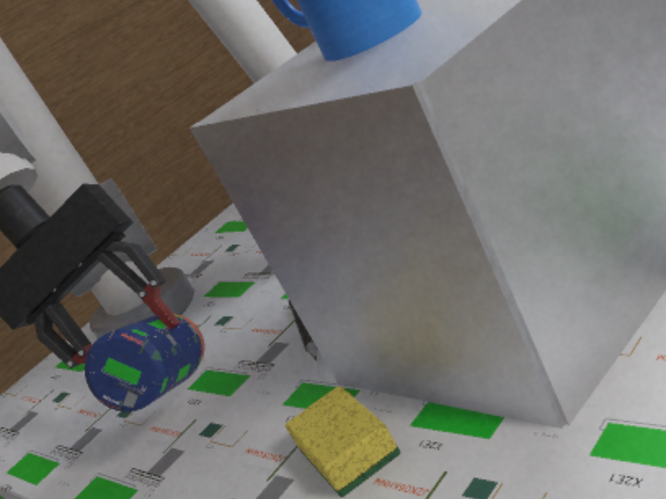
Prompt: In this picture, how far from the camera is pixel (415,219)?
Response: 52.0 centimeters

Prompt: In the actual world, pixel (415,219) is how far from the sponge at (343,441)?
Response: 18.2 centimeters

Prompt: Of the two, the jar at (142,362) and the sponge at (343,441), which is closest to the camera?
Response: the sponge

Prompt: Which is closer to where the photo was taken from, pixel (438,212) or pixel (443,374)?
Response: pixel (438,212)

